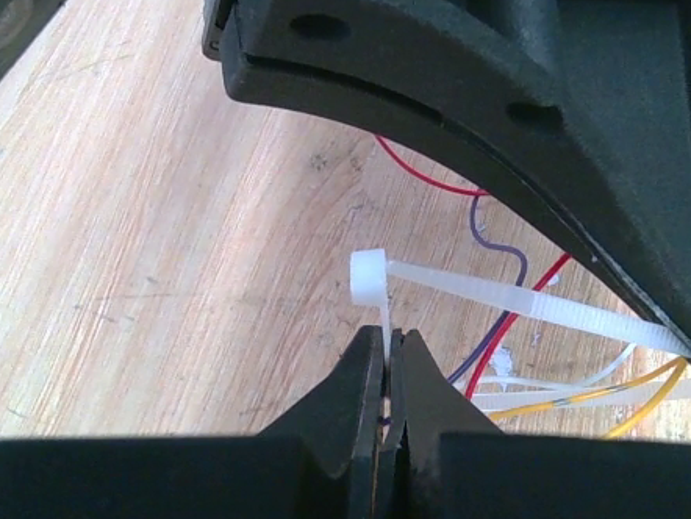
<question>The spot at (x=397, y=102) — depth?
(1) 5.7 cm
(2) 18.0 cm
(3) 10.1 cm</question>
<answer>3</answer>
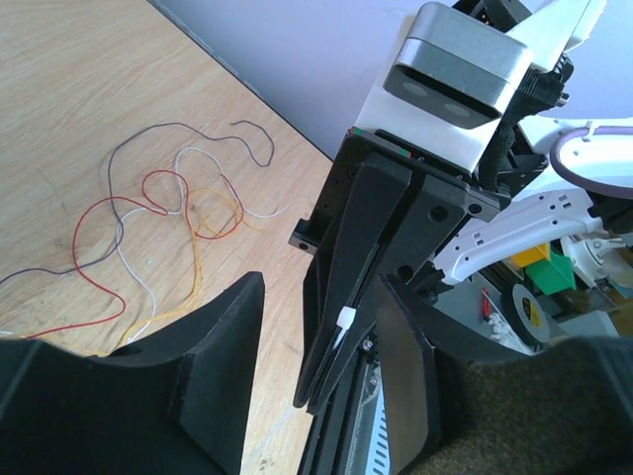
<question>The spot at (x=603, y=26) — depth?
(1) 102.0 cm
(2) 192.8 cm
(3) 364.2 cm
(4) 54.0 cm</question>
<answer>4</answer>
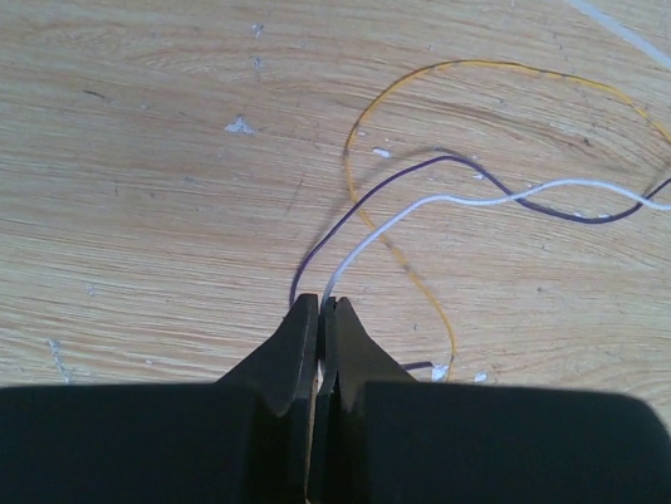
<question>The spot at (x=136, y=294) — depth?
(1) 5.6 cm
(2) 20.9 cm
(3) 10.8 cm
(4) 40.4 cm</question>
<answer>2</answer>
